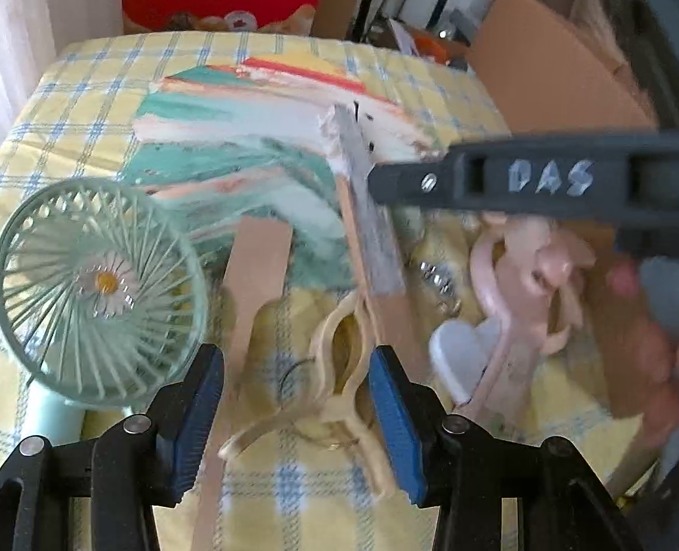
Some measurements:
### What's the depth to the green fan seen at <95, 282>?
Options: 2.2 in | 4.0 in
4.0 in

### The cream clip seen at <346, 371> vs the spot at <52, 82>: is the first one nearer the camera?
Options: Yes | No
Yes

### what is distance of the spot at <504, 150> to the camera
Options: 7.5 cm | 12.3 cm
7.5 cm

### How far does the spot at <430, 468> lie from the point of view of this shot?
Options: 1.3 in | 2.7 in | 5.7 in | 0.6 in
2.7 in

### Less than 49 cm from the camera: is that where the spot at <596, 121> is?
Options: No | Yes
Yes

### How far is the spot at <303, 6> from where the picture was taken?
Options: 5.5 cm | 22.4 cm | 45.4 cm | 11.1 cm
45.4 cm

